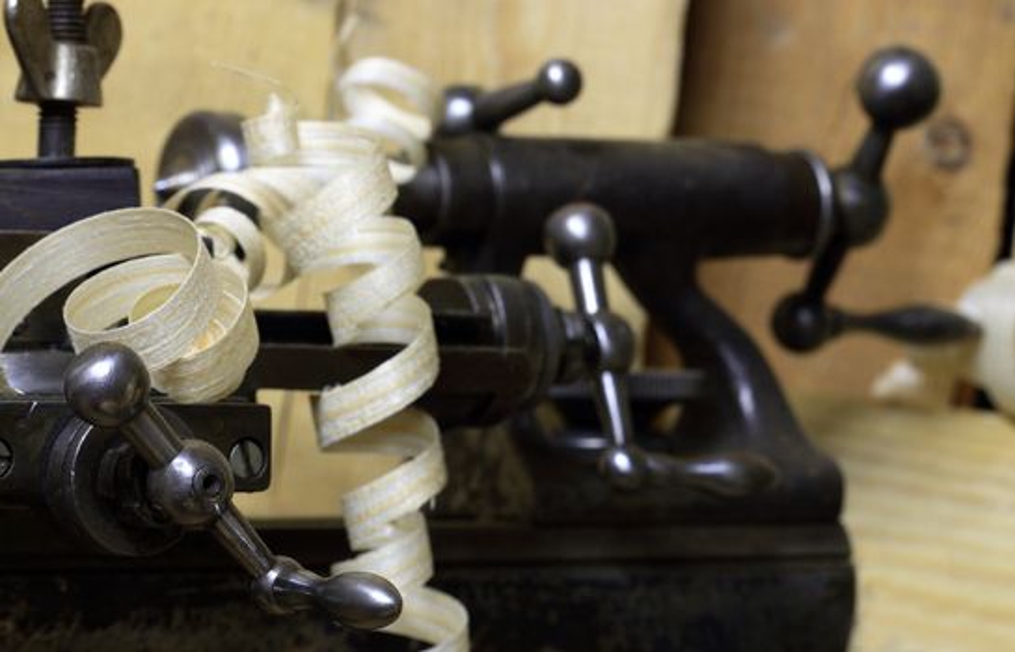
Operator: What's the depth of the black lever with round knob at (209,492) in this frame?
Robot: Estimated at 0.590 meters.
Operator: What's the depth of point (447,313) in this frame?
Robot: Estimated at 0.754 meters.
Operator: What's the depth of the small round knob tip at (107,384) in this frame?
Robot: Estimated at 0.570 meters.
Operator: What's the depth of point (686,556) in this frame?
Robot: Estimated at 0.861 meters.
Operator: What's the depth of point (624,522) in this frame?
Robot: Estimated at 0.862 meters.
Operator: What's the depth of point (241,421) in this frame?
Robot: Estimated at 0.638 meters.
Operator: Estimate the true distance between the small round knob tip at (107,384) and the black lever with round knob at (209,492).
Robot: About 0.039 meters apart.
